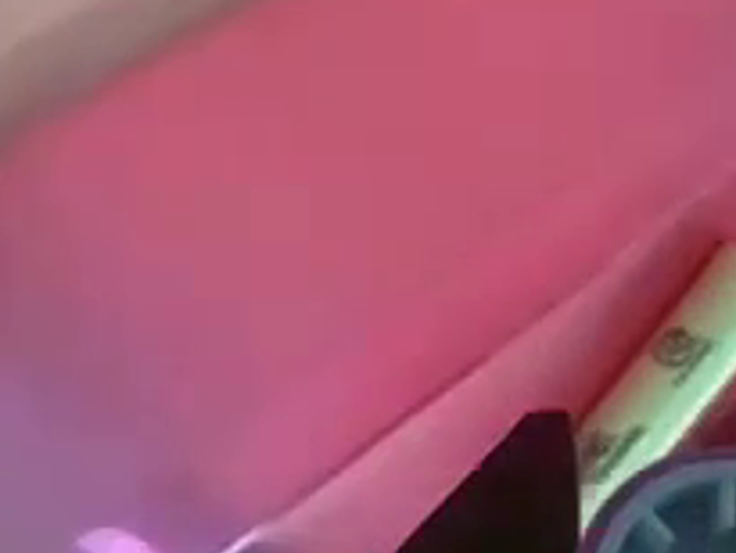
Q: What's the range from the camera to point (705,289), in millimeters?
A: The camera is 223 millimeters from point (705,289).
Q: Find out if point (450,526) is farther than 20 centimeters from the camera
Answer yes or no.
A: no
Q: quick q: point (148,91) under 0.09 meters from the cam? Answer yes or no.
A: no
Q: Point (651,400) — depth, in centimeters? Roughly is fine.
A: It's roughly 22 centimeters from the lens.
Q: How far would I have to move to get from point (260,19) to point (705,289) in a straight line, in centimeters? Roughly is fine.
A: About 12 centimeters, straight-line.
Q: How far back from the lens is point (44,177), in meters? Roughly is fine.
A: 0.13 meters, roughly.
